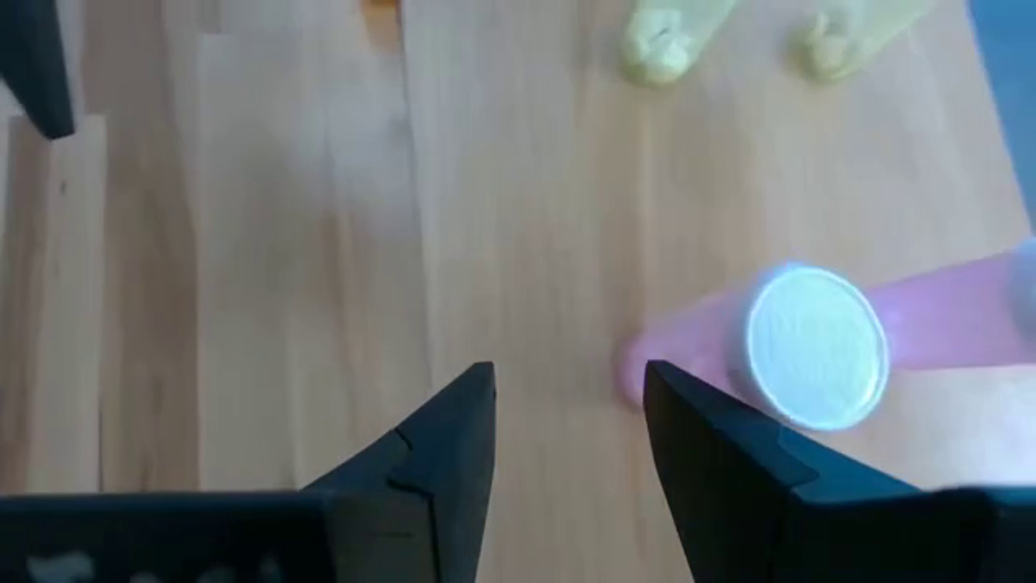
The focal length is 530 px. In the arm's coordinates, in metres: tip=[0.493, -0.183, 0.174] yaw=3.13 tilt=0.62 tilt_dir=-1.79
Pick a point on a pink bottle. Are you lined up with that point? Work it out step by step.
Pink bottle: at (944, 314)
Spot straight below the gripper: (552, 391)
Gap right in the picture ≈ 0.080 m
Gap up in the picture ≈ 0.015 m
Picture right, in the arm's axes = (cos(yaw), sin(yaw)) = (cos(3.13), sin(3.13)) = (-1.000, 0.012)
Picture up, in the arm's axes = (-sin(yaw), cos(yaw)) = (-0.012, -1.000)
Move = gap right × picture right + gap up × picture up = 0.080 × (-1.000, 0.012) + 0.015 × (-0.012, -1.000) = (-0.080, -0.014) m
Goal = tip + move = (0.493, -0.183) + (-0.080, -0.014) = (0.413, -0.197) m
Distance to move = √((-0.080)² + (-0.014)²) = 0.081 m
Lined up (within 0.02 m)? 0.081 ≥ 0.02, so no
